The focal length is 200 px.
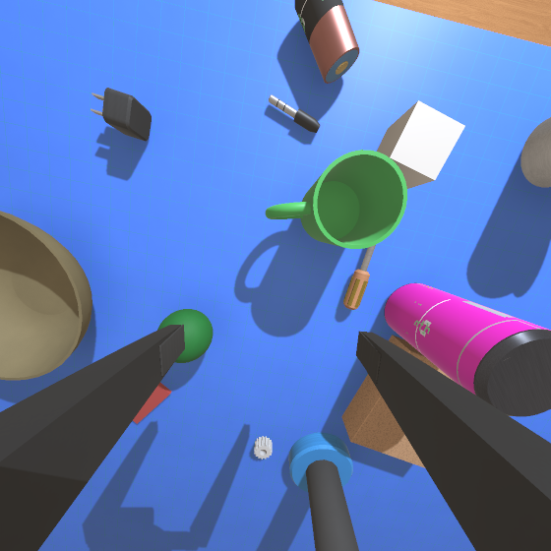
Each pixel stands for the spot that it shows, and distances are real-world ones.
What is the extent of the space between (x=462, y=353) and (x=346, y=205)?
16.2 cm

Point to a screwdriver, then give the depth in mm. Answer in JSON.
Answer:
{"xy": [358, 282], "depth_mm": 222}

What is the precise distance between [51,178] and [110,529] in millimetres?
542

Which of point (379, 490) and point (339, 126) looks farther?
point (379, 490)

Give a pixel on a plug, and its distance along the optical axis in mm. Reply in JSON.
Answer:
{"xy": [297, 115], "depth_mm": 193}

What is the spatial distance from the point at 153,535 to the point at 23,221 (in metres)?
0.511

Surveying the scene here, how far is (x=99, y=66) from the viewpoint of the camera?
0.632 feet

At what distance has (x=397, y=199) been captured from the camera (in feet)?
0.492

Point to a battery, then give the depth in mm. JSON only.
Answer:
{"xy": [329, 35], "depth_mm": 163}

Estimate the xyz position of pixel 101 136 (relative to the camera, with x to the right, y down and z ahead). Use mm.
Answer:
(-179, -143, 206)

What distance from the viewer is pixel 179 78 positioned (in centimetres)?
19.5

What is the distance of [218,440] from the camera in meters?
0.292

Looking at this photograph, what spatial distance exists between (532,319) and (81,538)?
76.4 cm

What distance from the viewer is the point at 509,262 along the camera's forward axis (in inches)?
9.25

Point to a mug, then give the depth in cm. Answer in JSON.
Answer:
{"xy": [351, 201], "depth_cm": 21.6}

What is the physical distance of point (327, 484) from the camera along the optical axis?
0.247 m

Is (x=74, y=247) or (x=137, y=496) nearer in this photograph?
(x=74, y=247)

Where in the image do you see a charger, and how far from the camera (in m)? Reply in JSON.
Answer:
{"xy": [125, 113], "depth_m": 0.173}

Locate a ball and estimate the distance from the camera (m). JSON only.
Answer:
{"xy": [193, 333], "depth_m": 0.202}

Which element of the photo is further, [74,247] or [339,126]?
[74,247]

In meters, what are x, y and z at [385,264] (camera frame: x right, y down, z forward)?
(0.129, -0.013, 0.235)

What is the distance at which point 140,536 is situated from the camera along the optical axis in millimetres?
337

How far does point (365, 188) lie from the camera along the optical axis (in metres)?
0.190
